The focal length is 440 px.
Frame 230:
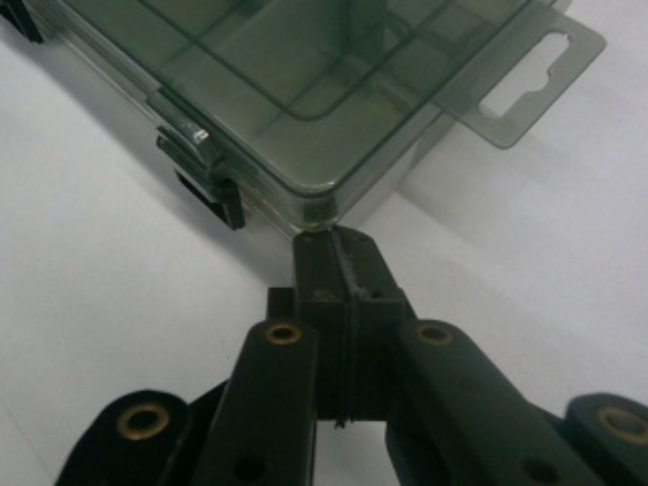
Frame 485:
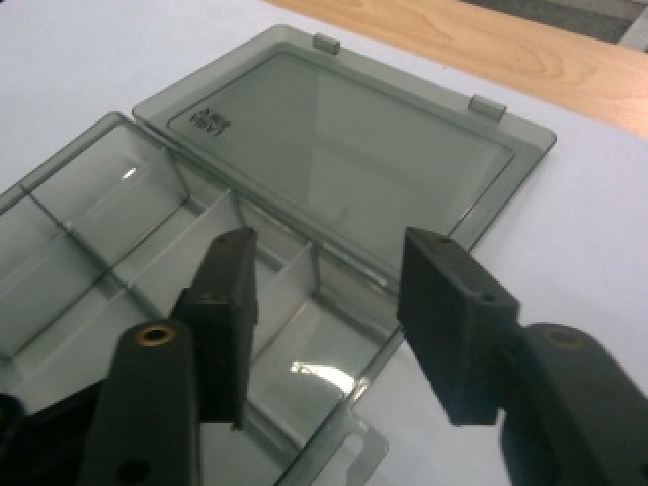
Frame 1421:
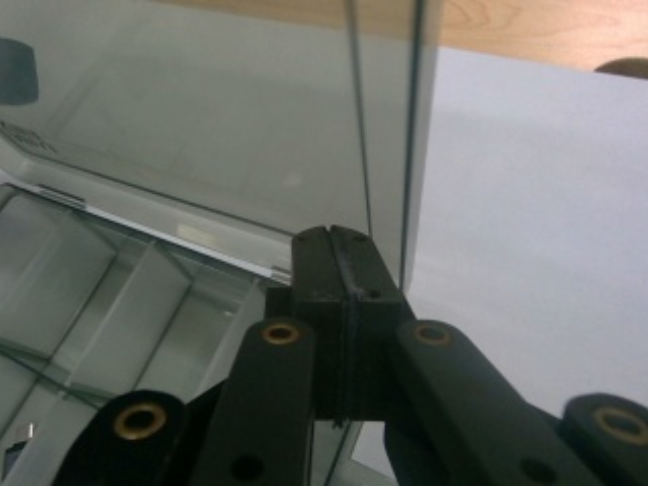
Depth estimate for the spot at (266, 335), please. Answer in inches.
Around 2.8 inches.
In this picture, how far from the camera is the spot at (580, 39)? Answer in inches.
Around 10.9 inches.
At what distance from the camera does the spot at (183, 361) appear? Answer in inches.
Around 7.6 inches.
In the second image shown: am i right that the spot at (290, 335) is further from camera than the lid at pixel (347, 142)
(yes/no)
No.
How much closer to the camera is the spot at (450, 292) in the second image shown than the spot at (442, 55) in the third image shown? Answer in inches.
7.1 inches.
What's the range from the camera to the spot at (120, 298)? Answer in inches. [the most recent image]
Around 6.5 inches.
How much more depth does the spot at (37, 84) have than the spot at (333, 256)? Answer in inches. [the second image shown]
Around 5.4 inches.
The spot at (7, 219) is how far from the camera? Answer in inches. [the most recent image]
Around 8.2 inches.
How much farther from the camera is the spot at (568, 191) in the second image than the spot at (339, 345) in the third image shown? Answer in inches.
6.2 inches.
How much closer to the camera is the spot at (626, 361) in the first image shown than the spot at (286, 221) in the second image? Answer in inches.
2.8 inches.
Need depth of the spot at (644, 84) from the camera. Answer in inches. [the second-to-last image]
Around 11.8 inches.
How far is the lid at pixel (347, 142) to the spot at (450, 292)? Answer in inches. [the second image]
Around 7.8 inches.
